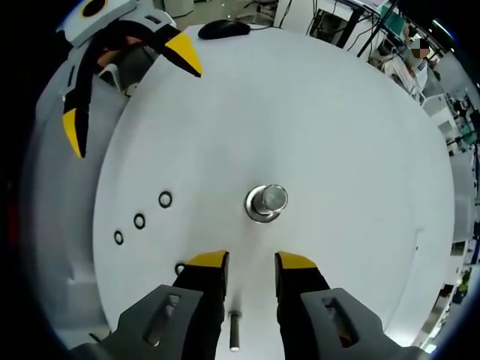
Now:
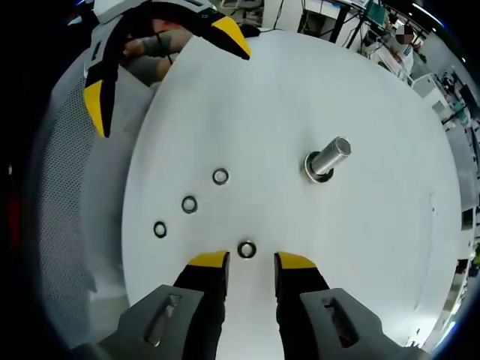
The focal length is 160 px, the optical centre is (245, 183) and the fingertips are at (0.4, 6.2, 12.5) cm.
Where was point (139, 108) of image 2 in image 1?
[113, 114]
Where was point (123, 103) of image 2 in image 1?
[99, 111]
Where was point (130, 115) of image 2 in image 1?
[105, 119]
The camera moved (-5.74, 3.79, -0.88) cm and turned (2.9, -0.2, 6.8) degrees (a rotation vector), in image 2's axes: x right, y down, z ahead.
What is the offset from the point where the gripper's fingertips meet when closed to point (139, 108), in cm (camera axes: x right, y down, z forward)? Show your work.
In image 1: (113, 114)
Lens distortion: noticeable, but triangulation still works here
Corrected for the turn = (113, 114) rotated by (-2.9, 0.2, -6.8) degrees = (110, 139)
Parallax in y = 139 − 108 = 31 px
Pixels from centre = 139 − 183 = -44 px
Depth = (focal length × move down − pixels from centre × move ahead) ÷ parallax = (160 × 3.79 − (-44) × (-0.88)) ÷ 31 = (606.4 − 38.72) ÷ 31 = 567.68 ÷ 31 = 18.3 cm
Right of the camera ≈ -16.3 cm
Down from the camera ≈ -11.5 cm
From the fingertips = (right, down, depth) − fingertips = (-16.3, -11.5, 18.3) − (0.4, 6.2, 12.5) = (-16.7, -17.7, 5.8) cm
Between the fingers? no
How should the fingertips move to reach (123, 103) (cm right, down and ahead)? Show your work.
In image 1: (99, 111)
Lens distortion: noticeable, but triangulation still works here
Corrected for the turn = (99, 111) rotated by (-2.9, 0.2, -6.8) degrees = (96, 138)
Parallax in y = 138 − 103 = 35 px
Pixels from centre = 138 − 183 = -45 px
Depth = (focal length × move down − pixels from centre × move ahead) ÷ parallax = (160 × 3.79 − (-45) × (-0.88)) ÷ 35 = (606.4 − 39.6) ÷ 35 = 566.8 ÷ 35 = 16.2 cm
Right of the camera ≈ -18.2 cm
Down from the camera ≈ -11.9 cm
From the fingertips = (right, down, depth) − fingertips = (-18.2, -11.9, 16.2) − (0.4, 6.2, 12.5) = (-18.6, -18.1, 3.7) cm
Between the fingers? no
